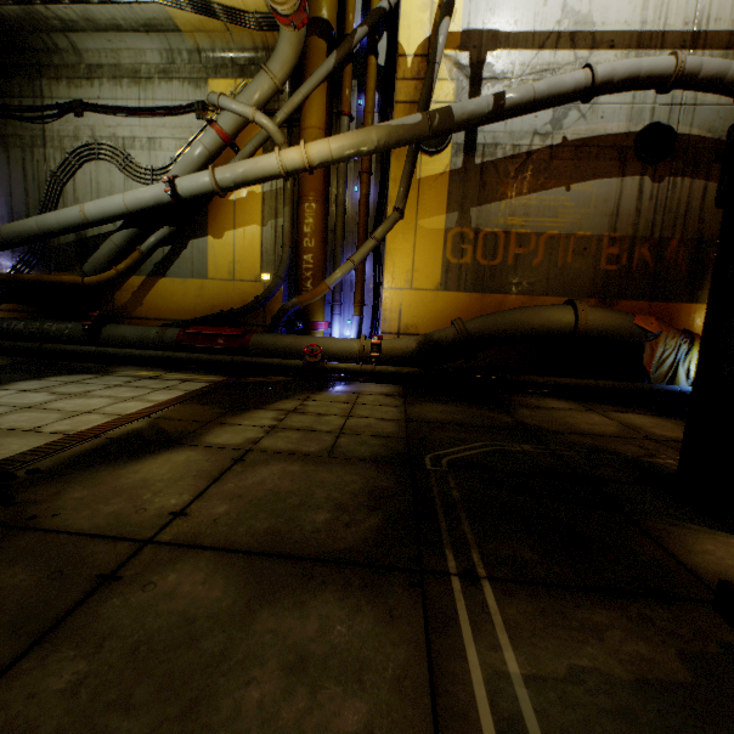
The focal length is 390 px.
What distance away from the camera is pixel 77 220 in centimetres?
835

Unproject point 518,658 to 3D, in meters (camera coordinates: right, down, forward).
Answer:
(0.60, 1.15, 1.54)

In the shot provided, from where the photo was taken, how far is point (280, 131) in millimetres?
8420

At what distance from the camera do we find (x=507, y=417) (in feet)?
18.0

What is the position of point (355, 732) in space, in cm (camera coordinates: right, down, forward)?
(-4, 116, 122)

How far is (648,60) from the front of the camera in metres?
7.19

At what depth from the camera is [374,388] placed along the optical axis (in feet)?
23.3

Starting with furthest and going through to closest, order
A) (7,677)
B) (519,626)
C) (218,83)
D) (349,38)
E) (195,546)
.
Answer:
(218,83), (349,38), (195,546), (519,626), (7,677)

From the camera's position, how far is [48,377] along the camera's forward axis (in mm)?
6346

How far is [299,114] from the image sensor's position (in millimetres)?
9293

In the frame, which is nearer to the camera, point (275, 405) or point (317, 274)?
point (275, 405)

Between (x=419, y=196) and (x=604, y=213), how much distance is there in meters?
4.05

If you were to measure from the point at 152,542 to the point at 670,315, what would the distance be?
34.9 feet

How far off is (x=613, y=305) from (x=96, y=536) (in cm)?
1004

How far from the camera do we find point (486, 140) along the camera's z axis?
8649 mm

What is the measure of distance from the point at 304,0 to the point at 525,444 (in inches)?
331

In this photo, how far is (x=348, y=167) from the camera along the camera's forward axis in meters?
9.36

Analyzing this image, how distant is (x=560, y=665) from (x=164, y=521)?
2.15 meters

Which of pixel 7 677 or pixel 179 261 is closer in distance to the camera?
pixel 7 677

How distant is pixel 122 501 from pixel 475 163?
915cm

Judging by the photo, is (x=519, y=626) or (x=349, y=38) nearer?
(x=519, y=626)

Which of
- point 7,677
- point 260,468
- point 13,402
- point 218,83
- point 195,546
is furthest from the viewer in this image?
point 218,83

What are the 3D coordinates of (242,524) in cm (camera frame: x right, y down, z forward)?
(-76, 96, 236)
